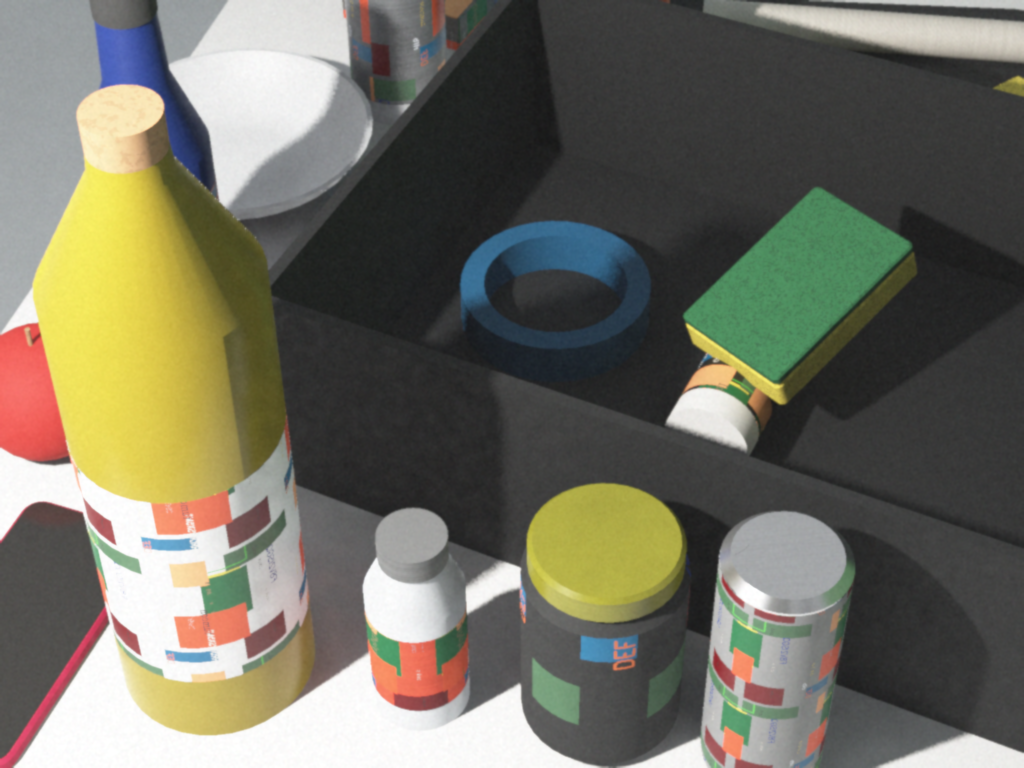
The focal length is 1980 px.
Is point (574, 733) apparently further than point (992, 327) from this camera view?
No

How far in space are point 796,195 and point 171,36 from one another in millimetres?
1439

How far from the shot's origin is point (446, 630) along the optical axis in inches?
32.91

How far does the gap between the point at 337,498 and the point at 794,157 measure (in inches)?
12.71

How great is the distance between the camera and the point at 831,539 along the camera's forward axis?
781 millimetres

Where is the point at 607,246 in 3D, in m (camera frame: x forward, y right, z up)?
(1.069, 0.051, 0.074)

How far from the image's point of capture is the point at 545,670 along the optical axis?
2.720ft

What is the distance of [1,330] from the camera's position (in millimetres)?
2028

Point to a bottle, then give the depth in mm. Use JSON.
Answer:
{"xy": [417, 623], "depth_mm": 826}

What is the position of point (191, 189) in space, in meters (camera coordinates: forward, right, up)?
(0.713, -0.115, 0.070)

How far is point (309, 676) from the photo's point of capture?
90.0 cm

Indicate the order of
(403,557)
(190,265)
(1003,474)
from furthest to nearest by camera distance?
(1003,474) > (403,557) > (190,265)

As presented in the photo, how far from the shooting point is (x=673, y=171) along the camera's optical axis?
3.728 feet

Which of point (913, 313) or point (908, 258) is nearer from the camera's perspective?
point (908, 258)

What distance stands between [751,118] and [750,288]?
0.490 feet

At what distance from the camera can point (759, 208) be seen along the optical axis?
3.694ft

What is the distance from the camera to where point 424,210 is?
1.050 meters

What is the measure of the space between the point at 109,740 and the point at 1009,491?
44.6 centimetres
